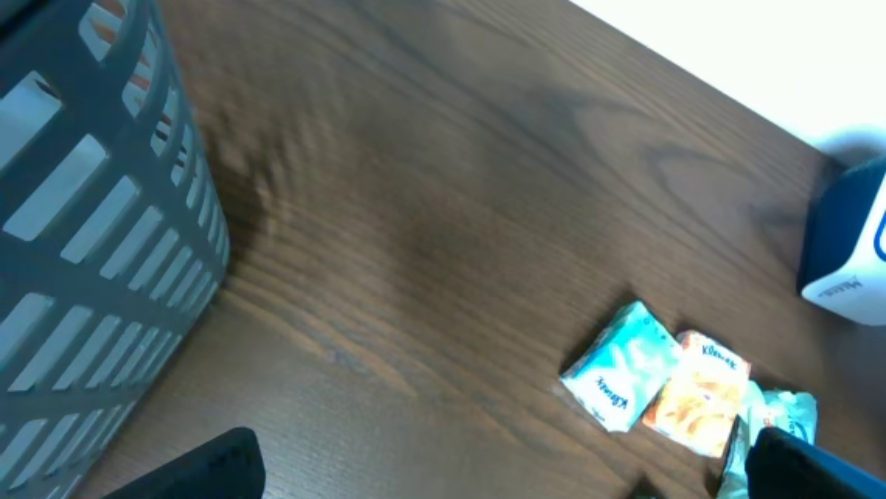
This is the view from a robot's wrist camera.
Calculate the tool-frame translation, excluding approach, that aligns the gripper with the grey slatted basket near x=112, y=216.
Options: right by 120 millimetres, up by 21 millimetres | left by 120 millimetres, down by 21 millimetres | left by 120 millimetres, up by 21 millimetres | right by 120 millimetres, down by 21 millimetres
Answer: left by 120 millimetres, up by 21 millimetres
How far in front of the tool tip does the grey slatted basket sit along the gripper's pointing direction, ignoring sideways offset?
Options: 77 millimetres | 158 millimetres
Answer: 77 millimetres
